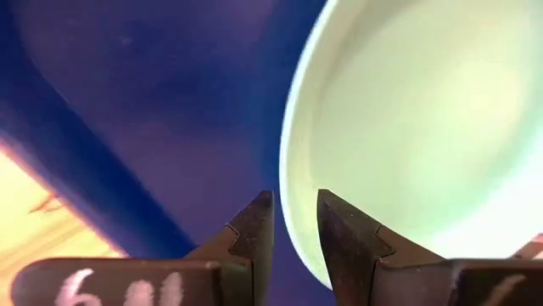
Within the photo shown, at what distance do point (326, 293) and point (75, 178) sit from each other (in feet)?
0.672

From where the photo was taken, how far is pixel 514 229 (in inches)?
8.47

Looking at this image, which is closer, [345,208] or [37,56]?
[345,208]

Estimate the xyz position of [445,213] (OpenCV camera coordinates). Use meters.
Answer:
(0.140, 0.048, 0.222)

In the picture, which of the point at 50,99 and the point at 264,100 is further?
the point at 264,100

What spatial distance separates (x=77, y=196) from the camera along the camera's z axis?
0.388ft

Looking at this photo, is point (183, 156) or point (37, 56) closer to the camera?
point (37, 56)

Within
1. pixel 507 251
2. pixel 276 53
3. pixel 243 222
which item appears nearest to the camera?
pixel 243 222

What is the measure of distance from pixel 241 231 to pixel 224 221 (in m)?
0.106

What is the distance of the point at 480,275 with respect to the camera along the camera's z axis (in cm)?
3.5

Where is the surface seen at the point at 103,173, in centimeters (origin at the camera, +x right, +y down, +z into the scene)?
(-8.0, 0.9, 12.9)

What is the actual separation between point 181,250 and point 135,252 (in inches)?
1.14

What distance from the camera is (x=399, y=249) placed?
0.203 feet

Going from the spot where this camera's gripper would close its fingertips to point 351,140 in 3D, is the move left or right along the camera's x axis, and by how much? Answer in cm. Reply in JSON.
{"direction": "right", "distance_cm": 3.8}

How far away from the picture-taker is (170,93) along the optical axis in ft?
0.433

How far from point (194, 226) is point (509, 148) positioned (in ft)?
0.788

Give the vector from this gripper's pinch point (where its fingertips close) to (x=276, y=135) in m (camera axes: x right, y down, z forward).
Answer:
(-0.008, -0.030, 0.050)

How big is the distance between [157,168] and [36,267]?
0.375 feet

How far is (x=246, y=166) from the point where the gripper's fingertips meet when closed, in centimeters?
5.9

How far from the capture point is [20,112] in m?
0.105

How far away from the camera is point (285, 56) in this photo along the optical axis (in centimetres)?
14.3

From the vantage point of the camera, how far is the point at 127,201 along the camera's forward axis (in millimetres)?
137

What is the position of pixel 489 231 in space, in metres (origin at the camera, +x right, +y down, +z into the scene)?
(0.175, 0.062, 0.220)

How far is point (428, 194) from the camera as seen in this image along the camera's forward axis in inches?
8.30

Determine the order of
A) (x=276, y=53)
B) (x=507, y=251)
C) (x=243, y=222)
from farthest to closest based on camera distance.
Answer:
(x=507, y=251) → (x=276, y=53) → (x=243, y=222)

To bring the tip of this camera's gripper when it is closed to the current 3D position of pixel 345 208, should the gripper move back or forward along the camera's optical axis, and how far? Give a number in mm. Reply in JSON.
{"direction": "back", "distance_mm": 23}

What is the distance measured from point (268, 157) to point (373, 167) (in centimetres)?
7.4
